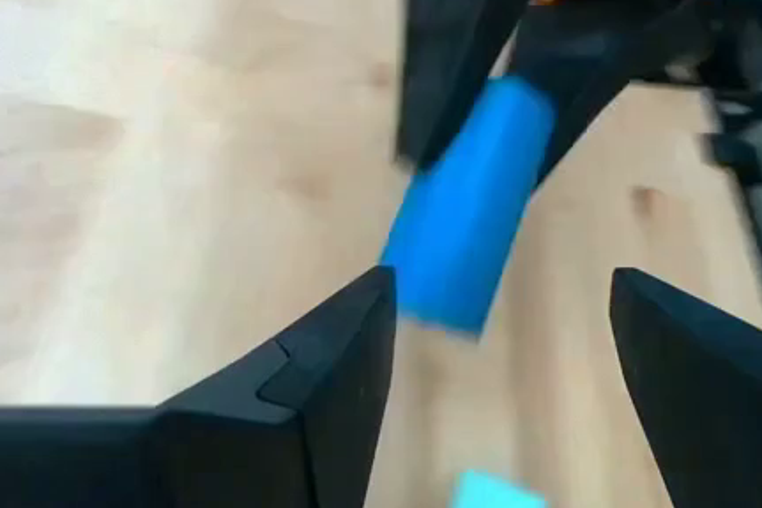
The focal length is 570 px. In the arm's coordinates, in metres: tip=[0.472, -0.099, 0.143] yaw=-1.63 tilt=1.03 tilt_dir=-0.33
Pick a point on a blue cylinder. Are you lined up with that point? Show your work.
Blue cylinder: at (455, 225)
Where the gripper would land if lowered vertically: (455, 342)
Offset right in the picture ≈ -0.004 m
Offset up in the picture ≈ 0.024 m
Picture right, in the arm's axes = (cos(yaw), sin(yaw)) = (cos(-1.63), sin(-1.63)) = (-0.059, -0.998)
Picture up, in the arm's axes = (-sin(yaw), cos(yaw)) = (0.998, -0.059)
Move = offset right × picture right + offset up × picture up = -0.004 × (-0.059, -0.998) + 0.024 × (0.998, -0.059) = (0.024, 0.003) m
Goal = tip + move = (0.472, -0.099) + (0.024, 0.003) = (0.496, -0.096) m
Distance to move = √(0.024² + 0.003²) = 0.024 m
Lined up (within 0.02 m)? 0.024 ≥ 0.02, so no
